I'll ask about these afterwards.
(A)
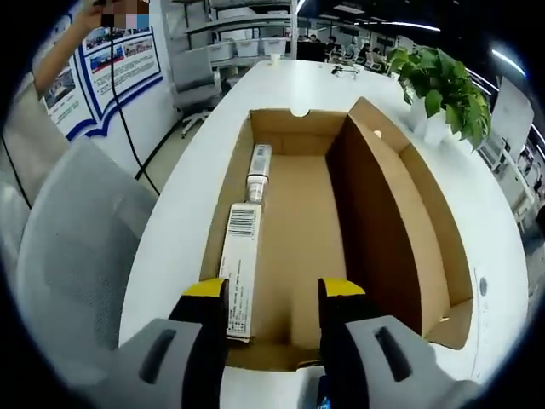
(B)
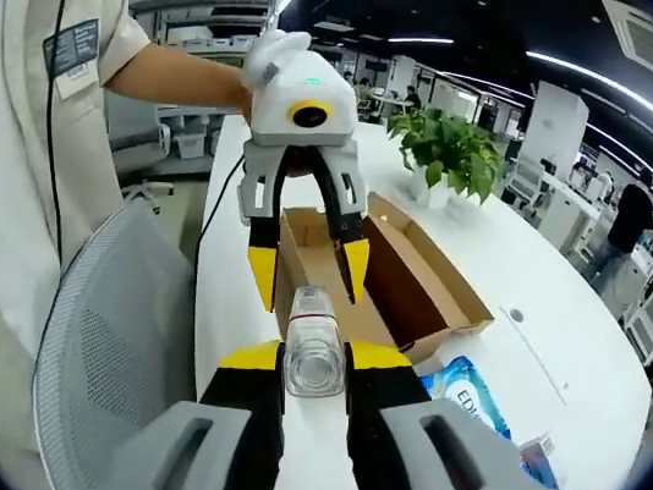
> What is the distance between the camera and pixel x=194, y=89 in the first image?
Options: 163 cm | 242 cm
163 cm
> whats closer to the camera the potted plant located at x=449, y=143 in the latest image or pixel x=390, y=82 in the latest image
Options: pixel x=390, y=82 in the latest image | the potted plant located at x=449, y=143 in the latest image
the potted plant located at x=449, y=143 in the latest image
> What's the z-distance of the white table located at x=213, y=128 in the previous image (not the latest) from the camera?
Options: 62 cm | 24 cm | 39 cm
39 cm
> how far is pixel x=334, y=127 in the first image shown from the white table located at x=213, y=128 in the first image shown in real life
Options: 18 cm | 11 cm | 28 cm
28 cm
